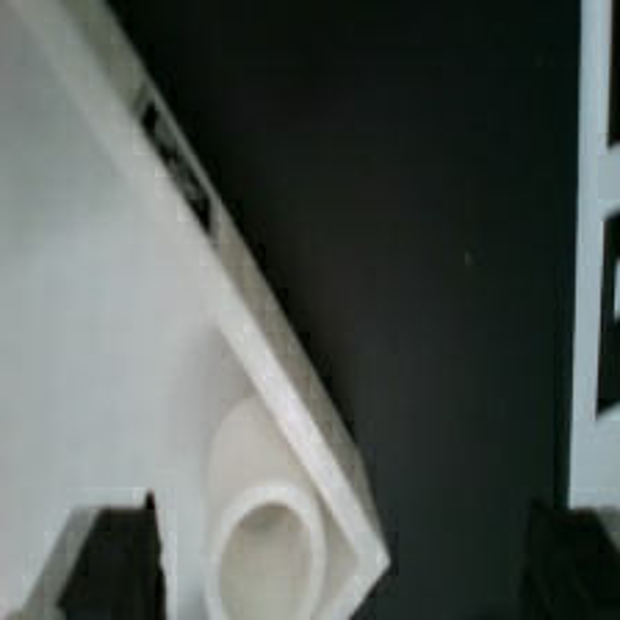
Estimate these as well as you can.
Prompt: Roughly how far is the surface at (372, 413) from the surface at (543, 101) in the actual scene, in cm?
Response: about 8.0 cm

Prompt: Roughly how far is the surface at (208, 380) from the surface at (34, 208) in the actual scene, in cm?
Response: about 5.3 cm

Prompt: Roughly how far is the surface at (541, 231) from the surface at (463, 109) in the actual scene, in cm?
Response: about 4.1 cm

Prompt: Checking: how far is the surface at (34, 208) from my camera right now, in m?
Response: about 0.114 m

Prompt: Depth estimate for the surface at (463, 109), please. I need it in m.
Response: about 0.136 m

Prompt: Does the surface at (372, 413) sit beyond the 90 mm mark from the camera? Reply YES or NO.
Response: YES

